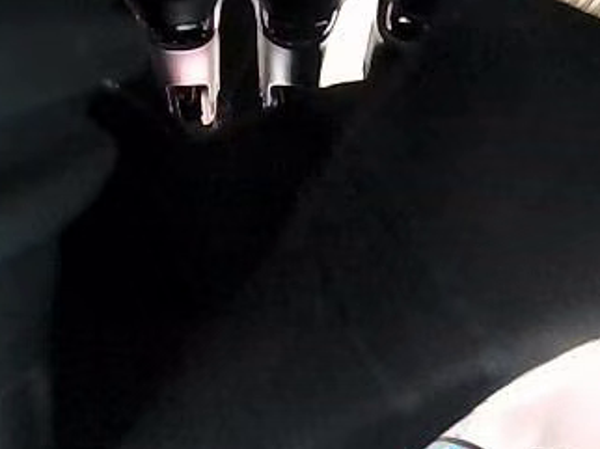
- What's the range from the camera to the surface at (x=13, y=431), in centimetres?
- 6.8cm
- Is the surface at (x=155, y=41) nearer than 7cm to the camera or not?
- No
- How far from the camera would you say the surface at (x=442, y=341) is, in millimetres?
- 71mm
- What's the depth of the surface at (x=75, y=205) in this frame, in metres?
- 0.063m
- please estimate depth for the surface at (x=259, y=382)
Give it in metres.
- 0.078m
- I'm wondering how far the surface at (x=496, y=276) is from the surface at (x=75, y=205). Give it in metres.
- 0.048m
